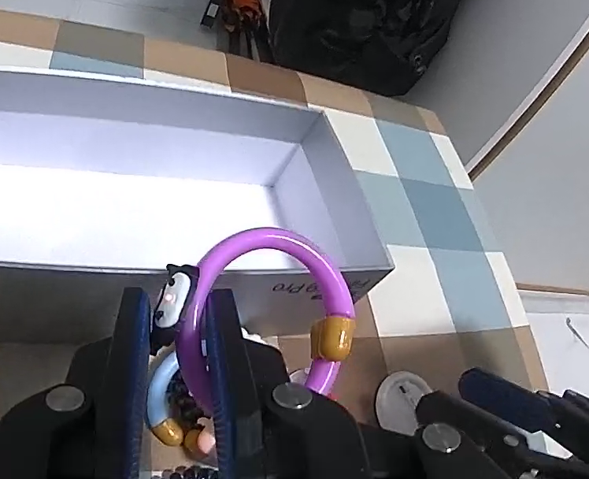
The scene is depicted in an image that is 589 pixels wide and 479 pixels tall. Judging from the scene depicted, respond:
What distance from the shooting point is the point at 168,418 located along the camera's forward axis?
0.583ft

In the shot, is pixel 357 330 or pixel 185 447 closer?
pixel 185 447

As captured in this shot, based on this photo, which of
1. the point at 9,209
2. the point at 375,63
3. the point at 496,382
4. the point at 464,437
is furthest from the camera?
the point at 375,63

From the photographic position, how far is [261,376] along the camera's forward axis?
94 mm

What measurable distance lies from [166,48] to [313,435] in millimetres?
316

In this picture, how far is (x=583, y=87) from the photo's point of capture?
1.516 feet

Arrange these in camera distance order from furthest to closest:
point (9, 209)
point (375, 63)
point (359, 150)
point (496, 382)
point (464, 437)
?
point (375, 63) → point (359, 150) → point (496, 382) → point (9, 209) → point (464, 437)

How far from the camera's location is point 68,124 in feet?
0.662

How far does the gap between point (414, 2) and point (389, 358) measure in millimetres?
409

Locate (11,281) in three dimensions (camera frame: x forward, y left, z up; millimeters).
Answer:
(131, 86, -15)

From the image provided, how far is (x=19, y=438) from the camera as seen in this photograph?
63 millimetres

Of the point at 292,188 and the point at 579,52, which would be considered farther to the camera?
the point at 579,52

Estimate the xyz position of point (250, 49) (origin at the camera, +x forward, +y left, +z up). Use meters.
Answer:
(1.083, 0.091, 0.446)

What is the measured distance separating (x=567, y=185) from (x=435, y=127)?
1.099 feet

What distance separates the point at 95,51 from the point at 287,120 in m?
0.149

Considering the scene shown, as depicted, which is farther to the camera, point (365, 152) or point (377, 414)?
point (365, 152)

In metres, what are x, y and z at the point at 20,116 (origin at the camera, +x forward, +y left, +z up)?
(0.187, 0.121, 0.054)

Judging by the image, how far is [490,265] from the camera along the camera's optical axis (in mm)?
350

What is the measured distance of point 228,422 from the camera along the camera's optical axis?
0.079 meters

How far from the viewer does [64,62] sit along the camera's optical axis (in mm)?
269

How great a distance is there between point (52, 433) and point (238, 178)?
8.53 inches

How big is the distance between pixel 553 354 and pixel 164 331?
48.22 inches

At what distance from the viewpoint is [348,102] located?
38.9cm
